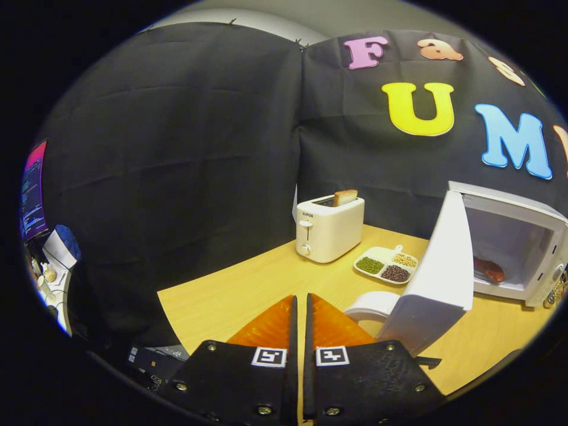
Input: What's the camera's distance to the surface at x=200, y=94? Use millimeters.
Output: I'd say 563 mm.
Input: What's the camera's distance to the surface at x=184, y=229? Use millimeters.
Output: I'd say 669 mm.
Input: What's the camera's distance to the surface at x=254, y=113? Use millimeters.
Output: I'd say 724 mm.
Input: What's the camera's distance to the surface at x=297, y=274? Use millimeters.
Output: I'd say 447 mm.
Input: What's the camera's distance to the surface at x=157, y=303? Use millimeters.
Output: I'd say 610 mm.
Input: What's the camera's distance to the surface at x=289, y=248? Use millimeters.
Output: I'd say 598 mm.
